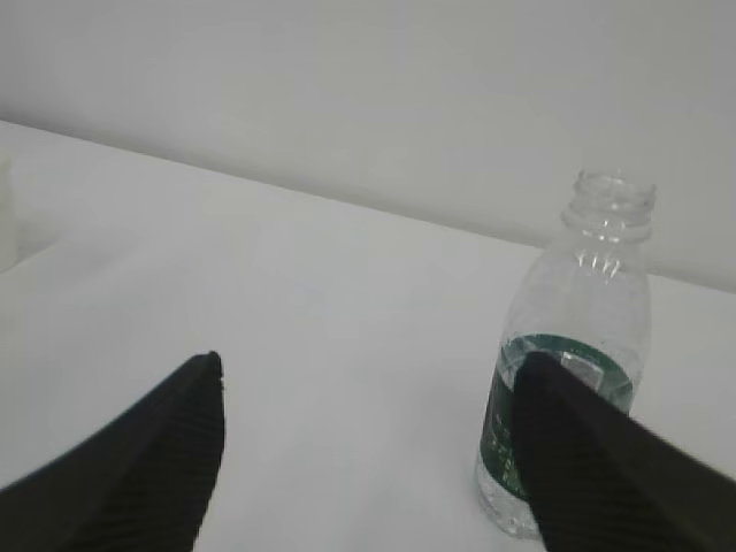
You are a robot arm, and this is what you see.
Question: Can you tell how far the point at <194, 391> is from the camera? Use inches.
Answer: It's roughly 3.9 in from the lens.

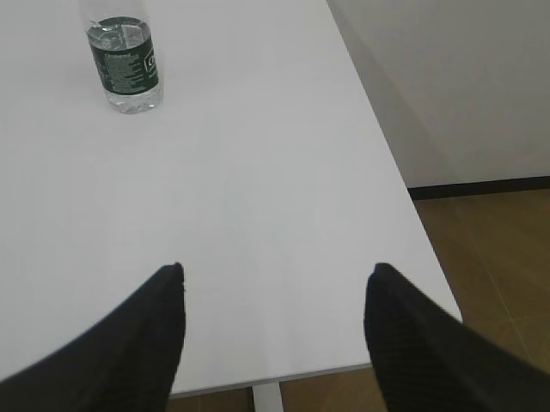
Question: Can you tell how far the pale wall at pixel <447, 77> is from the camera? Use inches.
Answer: It's roughly 36.5 in from the lens.

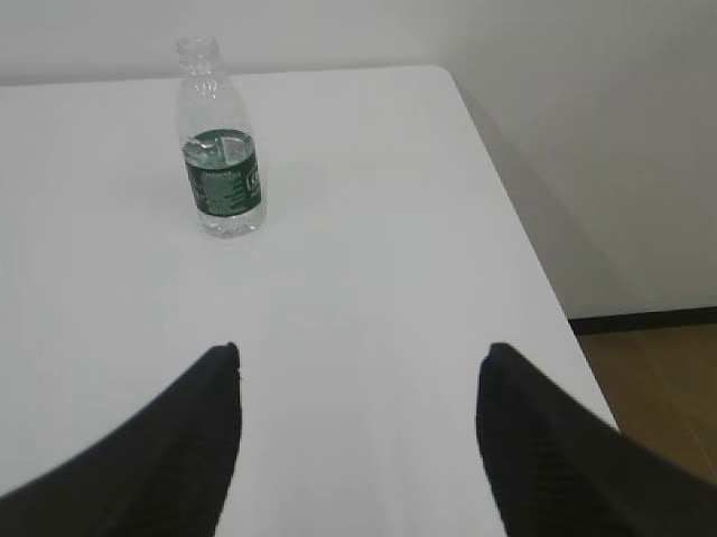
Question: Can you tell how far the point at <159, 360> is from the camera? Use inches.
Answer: It's roughly 16.2 in from the lens.

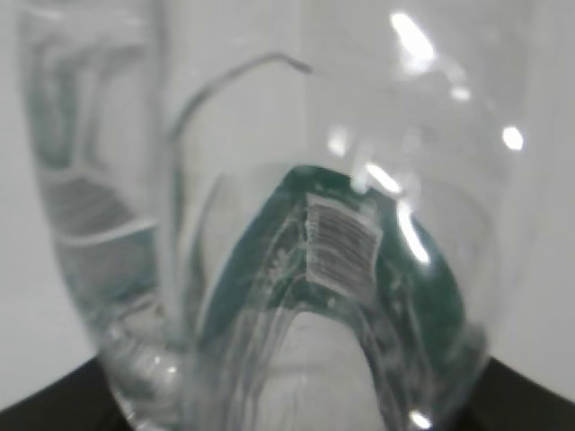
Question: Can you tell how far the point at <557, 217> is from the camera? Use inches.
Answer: It's roughly 13.3 in from the lens.

